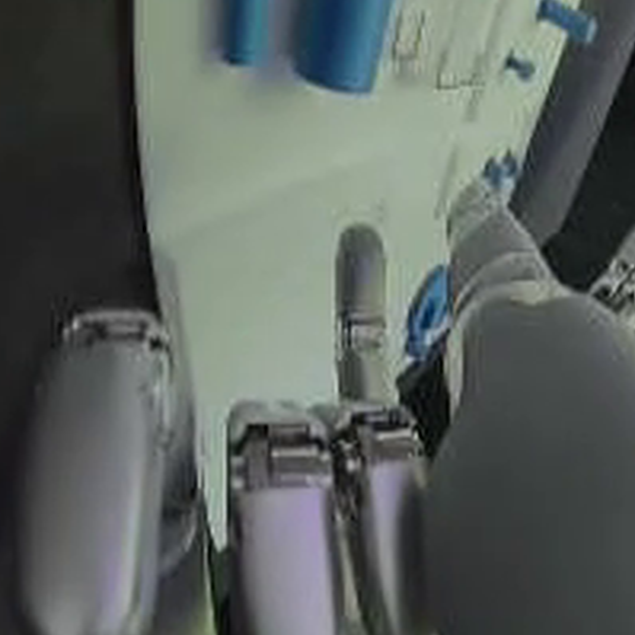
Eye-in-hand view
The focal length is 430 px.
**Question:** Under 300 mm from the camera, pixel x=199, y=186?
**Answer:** yes

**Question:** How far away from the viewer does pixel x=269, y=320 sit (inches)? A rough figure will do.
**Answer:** ~9 in

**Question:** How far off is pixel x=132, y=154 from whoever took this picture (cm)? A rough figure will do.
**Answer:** ~14 cm

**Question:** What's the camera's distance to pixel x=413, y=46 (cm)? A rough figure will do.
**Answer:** ~19 cm

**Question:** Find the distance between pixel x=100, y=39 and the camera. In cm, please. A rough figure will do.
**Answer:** ~12 cm

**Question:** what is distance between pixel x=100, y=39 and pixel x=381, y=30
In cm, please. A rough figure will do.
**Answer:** ~9 cm

